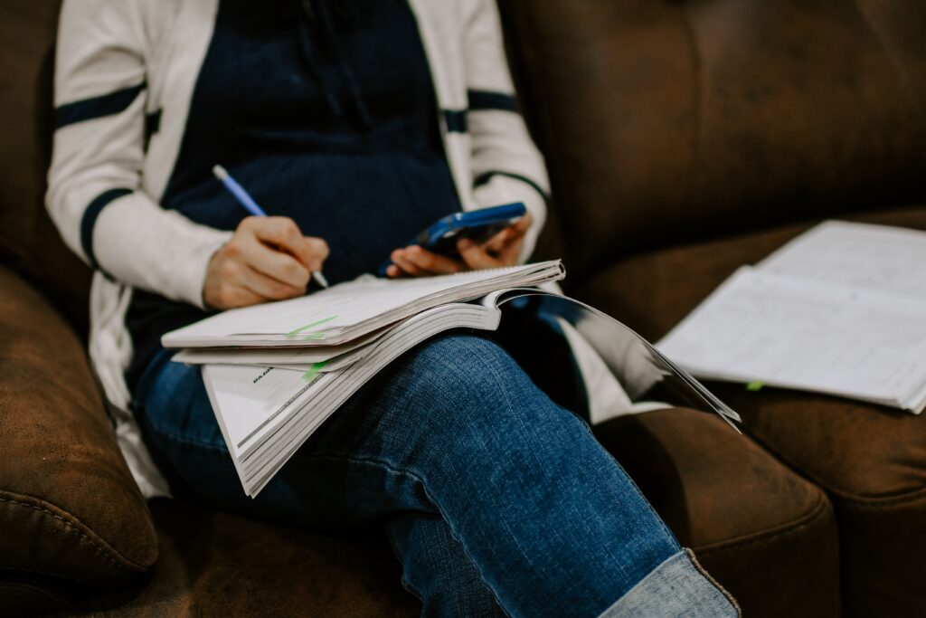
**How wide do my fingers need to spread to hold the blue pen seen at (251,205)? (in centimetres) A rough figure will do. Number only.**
1

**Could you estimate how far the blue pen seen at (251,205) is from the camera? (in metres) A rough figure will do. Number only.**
0.83

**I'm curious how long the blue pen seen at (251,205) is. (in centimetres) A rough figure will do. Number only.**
14

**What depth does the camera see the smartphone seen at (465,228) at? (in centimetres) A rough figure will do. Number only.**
76

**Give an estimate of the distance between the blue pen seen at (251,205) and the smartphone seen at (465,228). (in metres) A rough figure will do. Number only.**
0.20

